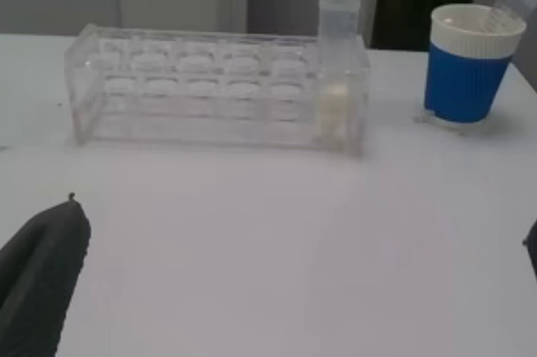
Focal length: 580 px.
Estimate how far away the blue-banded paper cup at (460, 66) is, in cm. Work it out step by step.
Actual size: about 10.5 cm
Opposite edges: (440, 118), (484, 5)
Apparent size = sqrt((484 - 440)^2 + (118 - 5)^2) = 121 px
Distance = focal length * actual size / apparent size = 580 * 10.5 / 121 = 50.3 cm
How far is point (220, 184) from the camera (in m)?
0.442
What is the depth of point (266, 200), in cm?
42.6
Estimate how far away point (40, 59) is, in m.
0.614
